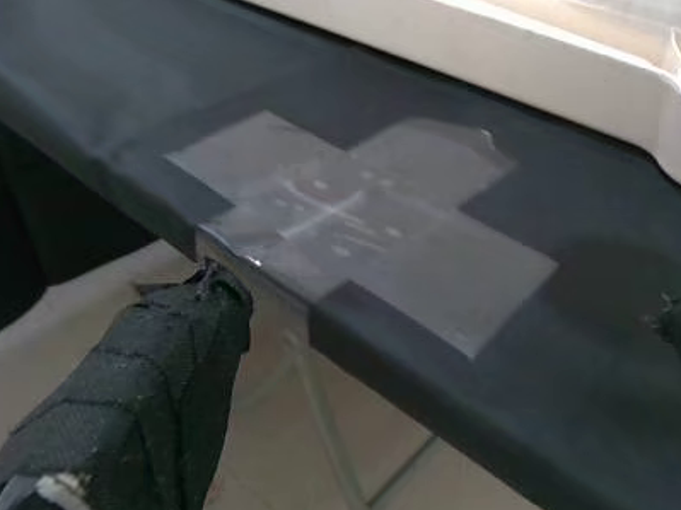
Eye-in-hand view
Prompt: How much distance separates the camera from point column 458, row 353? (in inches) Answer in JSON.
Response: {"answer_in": 7.8}

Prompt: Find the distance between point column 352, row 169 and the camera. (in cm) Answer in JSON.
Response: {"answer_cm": 26.9}

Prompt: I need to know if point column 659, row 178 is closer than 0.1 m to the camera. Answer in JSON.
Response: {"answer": false}

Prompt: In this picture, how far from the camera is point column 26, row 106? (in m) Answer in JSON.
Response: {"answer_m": 0.325}

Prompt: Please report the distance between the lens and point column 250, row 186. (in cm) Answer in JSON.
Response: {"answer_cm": 26.2}

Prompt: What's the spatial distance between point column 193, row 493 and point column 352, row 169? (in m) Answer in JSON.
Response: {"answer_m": 0.196}

